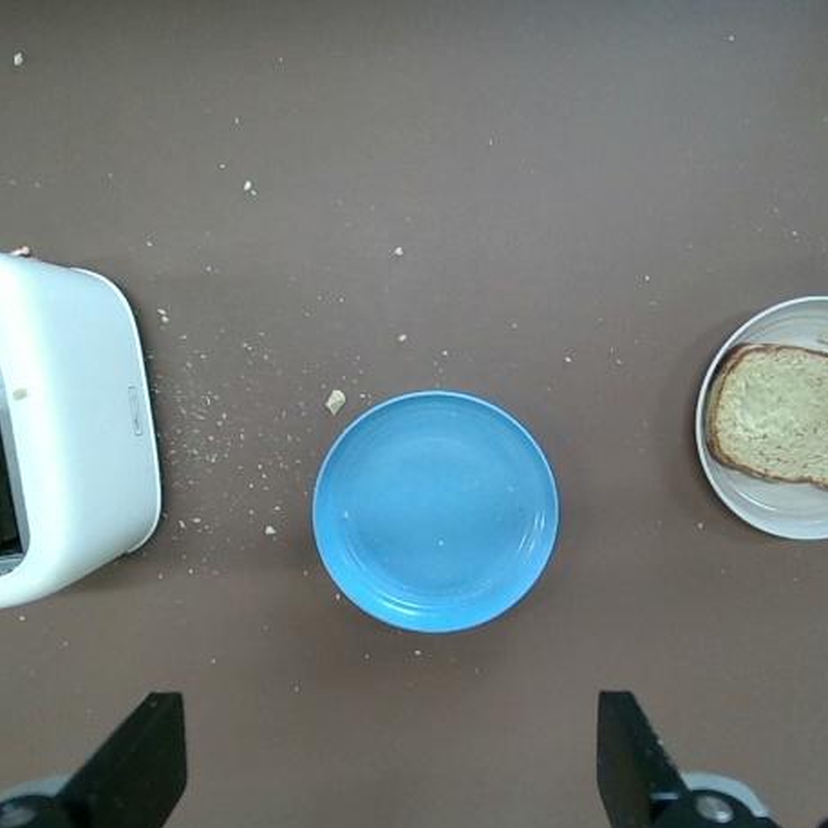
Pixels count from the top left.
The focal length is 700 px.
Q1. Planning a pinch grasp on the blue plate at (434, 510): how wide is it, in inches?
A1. Around 7.8 in across.

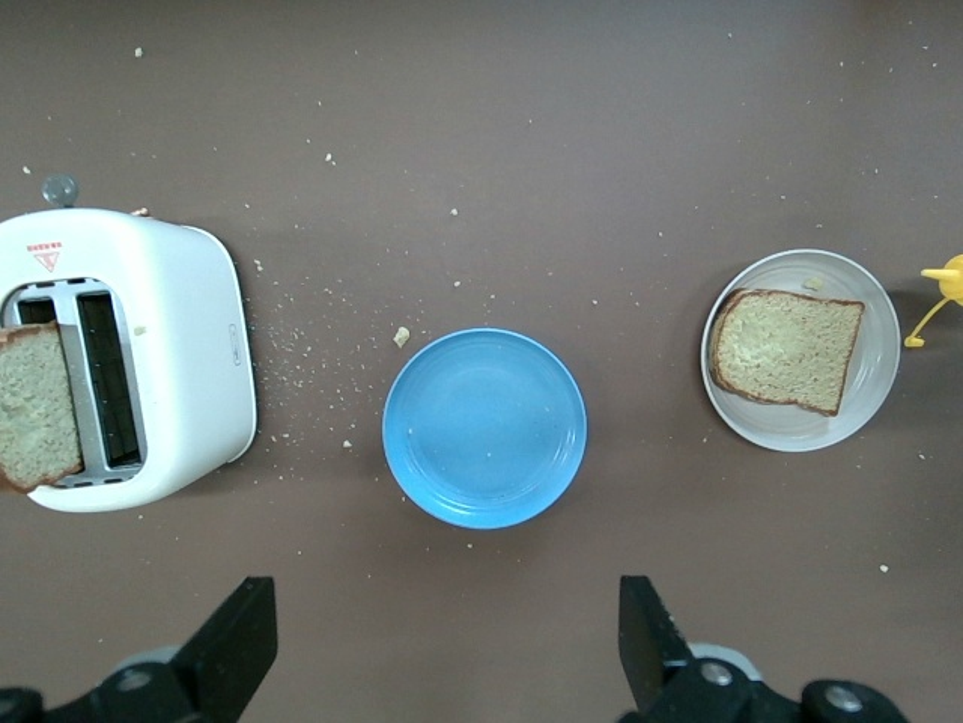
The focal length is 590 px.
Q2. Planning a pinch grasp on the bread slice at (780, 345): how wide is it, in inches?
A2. Around 5.4 in across.

